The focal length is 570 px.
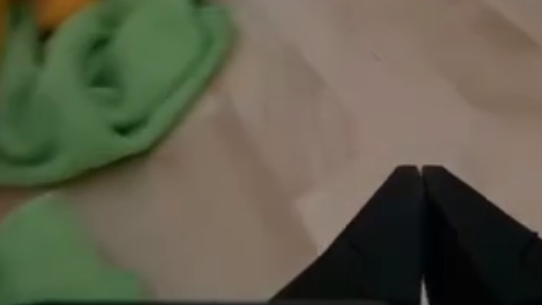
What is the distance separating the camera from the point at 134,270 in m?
0.27

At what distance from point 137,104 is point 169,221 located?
0.223 ft

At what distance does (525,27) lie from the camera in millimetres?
260

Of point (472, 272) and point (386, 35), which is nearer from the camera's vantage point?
point (472, 272)

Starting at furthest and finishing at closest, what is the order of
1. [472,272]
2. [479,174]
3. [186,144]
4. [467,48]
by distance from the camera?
1. [186,144]
2. [467,48]
3. [479,174]
4. [472,272]

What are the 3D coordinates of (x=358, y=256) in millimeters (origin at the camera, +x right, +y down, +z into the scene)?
(11, 13, 69)

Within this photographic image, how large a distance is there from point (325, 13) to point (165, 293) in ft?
0.56

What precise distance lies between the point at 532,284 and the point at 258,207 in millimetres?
207

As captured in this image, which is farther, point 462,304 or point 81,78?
point 81,78

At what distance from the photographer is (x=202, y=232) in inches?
10.55

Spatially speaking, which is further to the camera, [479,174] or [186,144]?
[186,144]

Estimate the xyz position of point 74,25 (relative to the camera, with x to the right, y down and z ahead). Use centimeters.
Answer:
(-10.4, -6.9, 32.4)

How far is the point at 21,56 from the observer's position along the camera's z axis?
336mm

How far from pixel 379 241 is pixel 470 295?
0.01m

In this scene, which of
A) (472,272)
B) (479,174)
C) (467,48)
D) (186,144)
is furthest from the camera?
(186,144)

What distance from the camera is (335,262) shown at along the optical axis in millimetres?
69

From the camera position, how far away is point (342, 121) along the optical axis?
272mm

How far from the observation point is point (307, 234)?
0.24m

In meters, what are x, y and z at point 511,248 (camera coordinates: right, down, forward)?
(0.030, 0.012, 0.069)

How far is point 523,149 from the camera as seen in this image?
22.4 centimetres

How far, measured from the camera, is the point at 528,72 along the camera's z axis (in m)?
0.24

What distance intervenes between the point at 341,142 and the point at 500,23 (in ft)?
0.33

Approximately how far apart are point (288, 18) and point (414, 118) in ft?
0.37
